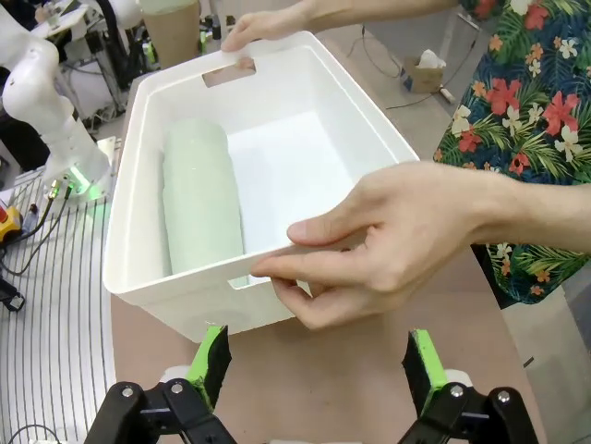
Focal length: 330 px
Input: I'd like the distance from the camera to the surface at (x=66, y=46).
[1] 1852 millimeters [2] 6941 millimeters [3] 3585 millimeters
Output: [1] 1852 millimeters
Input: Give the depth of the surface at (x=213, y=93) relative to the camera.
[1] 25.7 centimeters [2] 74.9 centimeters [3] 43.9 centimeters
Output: [3] 43.9 centimeters
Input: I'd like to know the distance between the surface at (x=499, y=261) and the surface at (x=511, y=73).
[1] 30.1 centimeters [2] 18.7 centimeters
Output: [1] 30.1 centimeters
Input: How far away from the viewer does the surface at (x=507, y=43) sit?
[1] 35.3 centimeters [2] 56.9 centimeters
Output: [1] 35.3 centimeters
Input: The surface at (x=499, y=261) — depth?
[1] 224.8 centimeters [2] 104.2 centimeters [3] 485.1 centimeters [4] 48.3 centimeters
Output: [4] 48.3 centimeters
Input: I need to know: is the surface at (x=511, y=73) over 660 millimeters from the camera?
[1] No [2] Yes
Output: [1] No
